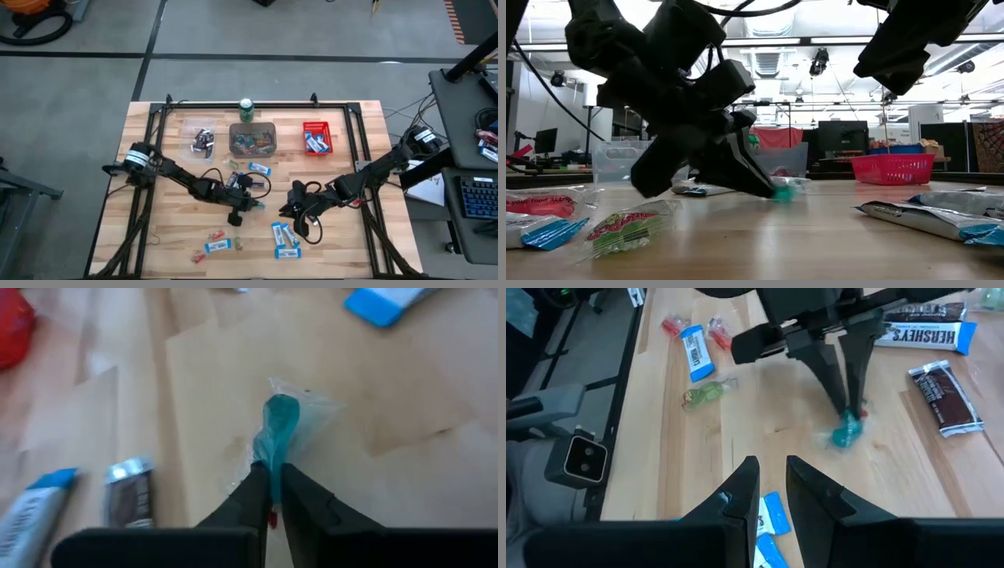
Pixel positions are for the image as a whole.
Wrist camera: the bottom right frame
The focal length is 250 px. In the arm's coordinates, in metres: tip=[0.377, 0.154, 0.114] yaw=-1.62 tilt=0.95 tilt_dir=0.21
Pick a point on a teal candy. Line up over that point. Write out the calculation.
Teal candy: at (846, 433)
Where the gripper would land: (816, 519)
Error right in the image ≈ 0.036 m
Error up in the image ≈ 0.067 m
Image right, in the arm's axes = (cos(yaw), sin(yaw)) = (cos(-1.62), sin(-1.62)) = (-0.049, -0.999)
Image up, in the arm's axes = (-sin(yaw), cos(yaw)) = (0.999, -0.049)
Move = error right × image right + error up × image up = 0.036 × (-0.049, -0.999) + 0.067 × (0.999, -0.049) = (0.065, -0.039) m
Target = tip + move = (0.377, 0.154) + (0.065, -0.039) = (0.442, 0.115) m
Distance to move = √(0.065² + (-0.039)²) = 0.076 m
Lined up before moving (within 0.02 m)? 0.076 ≥ 0.02, so no
